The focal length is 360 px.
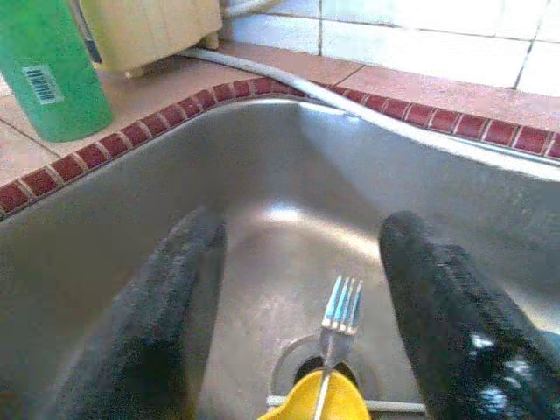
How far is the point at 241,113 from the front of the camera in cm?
33.3

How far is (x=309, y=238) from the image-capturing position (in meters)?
0.377

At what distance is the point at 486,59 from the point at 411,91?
6.2 cm

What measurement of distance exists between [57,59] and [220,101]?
13.2cm

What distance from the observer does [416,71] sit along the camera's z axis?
32.9 centimetres

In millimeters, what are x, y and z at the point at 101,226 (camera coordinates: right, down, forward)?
(-140, 17, 277)

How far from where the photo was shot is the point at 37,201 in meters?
0.238

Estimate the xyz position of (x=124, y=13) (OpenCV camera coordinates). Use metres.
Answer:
(-0.134, -0.165, 0.305)

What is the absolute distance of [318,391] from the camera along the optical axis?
0.224 metres

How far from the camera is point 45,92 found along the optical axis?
0.250m

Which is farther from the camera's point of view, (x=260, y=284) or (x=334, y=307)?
(x=260, y=284)

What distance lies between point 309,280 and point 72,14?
0.290m

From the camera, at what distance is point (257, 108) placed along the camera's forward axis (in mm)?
333

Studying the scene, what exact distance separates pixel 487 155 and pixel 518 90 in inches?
3.75

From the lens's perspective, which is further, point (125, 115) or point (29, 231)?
point (125, 115)

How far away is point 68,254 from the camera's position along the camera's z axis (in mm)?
262

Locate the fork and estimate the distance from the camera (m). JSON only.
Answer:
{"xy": [336, 329], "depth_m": 0.258}

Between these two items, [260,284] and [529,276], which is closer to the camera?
[529,276]
